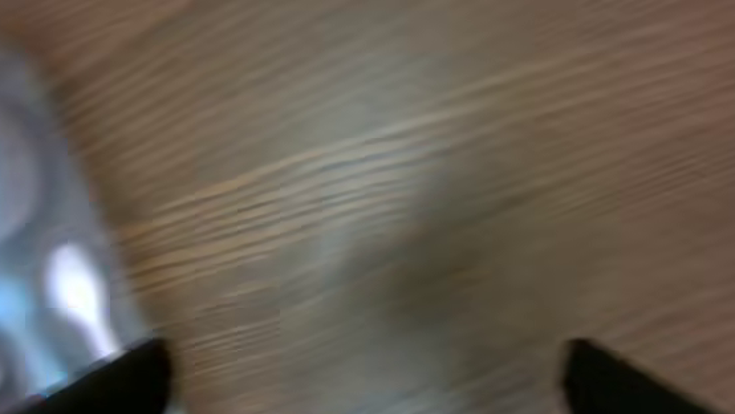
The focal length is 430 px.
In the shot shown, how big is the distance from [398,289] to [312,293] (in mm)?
54

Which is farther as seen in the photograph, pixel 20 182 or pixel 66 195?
pixel 66 195

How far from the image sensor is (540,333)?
0.867 ft

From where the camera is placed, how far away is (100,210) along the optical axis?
0.920 feet

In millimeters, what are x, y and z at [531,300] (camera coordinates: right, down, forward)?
(100, 57, 264)

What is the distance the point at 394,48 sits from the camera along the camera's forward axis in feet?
0.873

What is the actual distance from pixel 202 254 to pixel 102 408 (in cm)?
21.8

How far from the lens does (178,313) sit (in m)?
0.278

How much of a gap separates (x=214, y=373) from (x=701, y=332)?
0.302 m

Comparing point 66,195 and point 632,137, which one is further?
point 66,195

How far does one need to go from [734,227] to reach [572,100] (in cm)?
12.1

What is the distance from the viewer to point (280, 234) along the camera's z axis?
0.896 feet

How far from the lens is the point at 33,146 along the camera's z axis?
262 millimetres

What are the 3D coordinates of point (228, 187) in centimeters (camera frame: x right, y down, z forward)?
(-8.9, -1.2, 27.5)

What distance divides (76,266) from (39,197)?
5.0 cm

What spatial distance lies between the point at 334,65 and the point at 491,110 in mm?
101

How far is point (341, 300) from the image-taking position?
0.271 metres

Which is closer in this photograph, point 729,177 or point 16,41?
point 729,177

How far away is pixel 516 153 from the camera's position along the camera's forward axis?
0.862 feet

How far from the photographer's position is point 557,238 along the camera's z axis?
26.2 centimetres

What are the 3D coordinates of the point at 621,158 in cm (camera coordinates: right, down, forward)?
(15.2, -2.9, 25.9)
